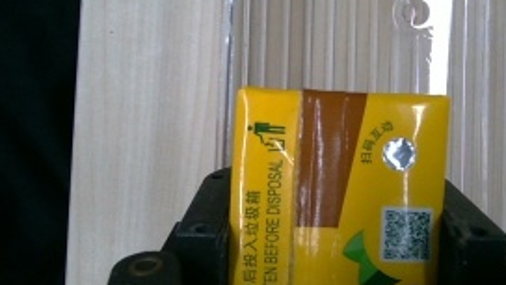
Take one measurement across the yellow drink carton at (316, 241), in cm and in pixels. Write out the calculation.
True size ≈ 3.9 cm
Endpoints: (231, 238), (436, 246)
Size in pixels = √((436 - 231)² + (246 - 238)²) = 205 px
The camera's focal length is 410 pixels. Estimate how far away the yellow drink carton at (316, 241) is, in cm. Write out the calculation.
Distance from the camera = focal length × true size / size in pixels = 410 × 3.9 / 205 = 7.8 cm
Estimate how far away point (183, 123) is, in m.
0.181
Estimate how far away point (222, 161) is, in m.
0.182
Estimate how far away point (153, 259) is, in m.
0.069
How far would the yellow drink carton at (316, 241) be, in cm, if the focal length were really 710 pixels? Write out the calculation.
Distance from the camera = focal length × true size / size in pixels = 710 × 3.9 / 205 = 13.5 cm
